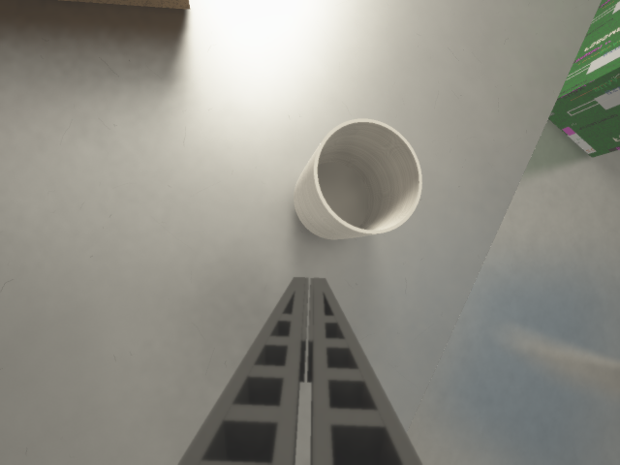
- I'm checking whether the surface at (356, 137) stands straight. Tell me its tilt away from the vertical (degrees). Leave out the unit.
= 0
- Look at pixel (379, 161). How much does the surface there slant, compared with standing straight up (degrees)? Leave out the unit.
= 1
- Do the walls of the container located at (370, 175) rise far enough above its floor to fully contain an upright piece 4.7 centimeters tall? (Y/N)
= Y.
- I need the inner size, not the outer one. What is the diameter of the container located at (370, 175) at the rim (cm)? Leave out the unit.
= 6.5
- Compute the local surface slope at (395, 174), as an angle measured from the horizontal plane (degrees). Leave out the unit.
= 89
